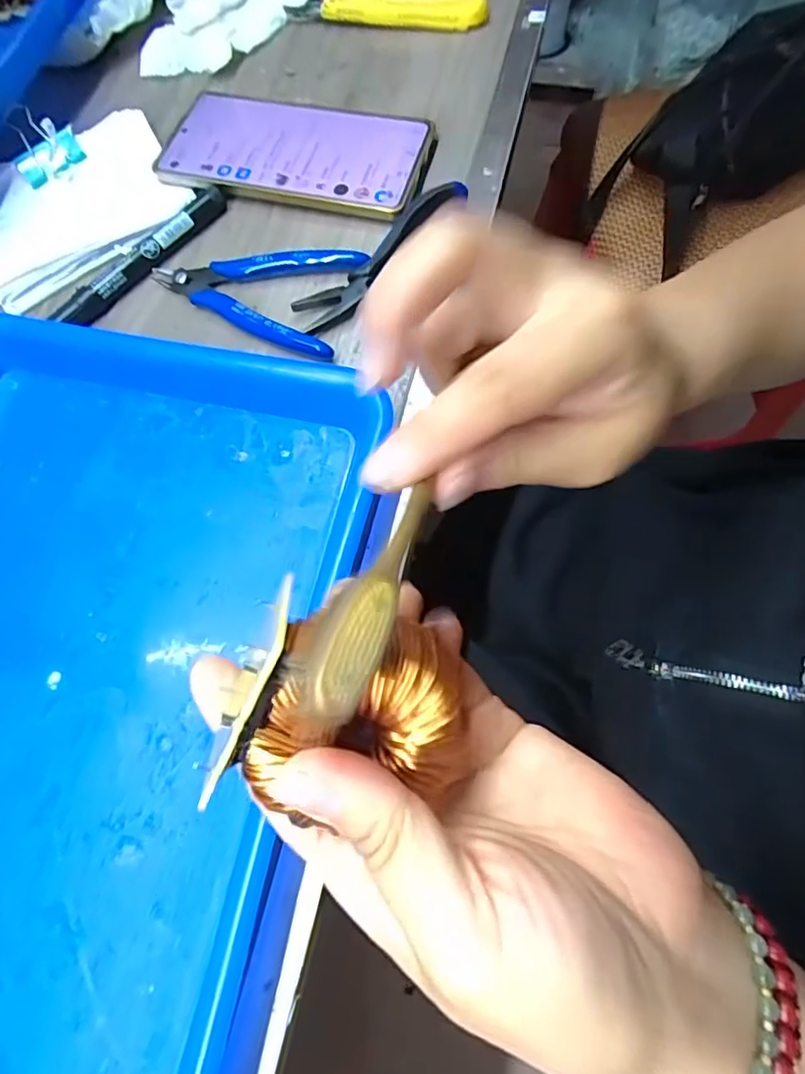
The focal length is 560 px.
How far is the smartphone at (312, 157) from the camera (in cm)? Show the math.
Edge pixels: (168, 140), (423, 182)
True size across the view: about 16.0 cm
Apparent size = sqrt((423 - 168)^2 + (182 - 140)^2) = 258 px
Distance from the camera = focal length * true size / apparent size = 560 * 16.0 / 258 = 34.7 cm
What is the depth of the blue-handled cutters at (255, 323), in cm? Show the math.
Edge pixels: (155, 278), (326, 343)
True size across the view: about 10.3 cm
Apparent size = sqrt((326 - 155)^2 + (343 - 278)^2) = 183 px
Distance from the camera = focal length * true size / apparent size = 560 * 10.3 / 183 = 31.5 cm
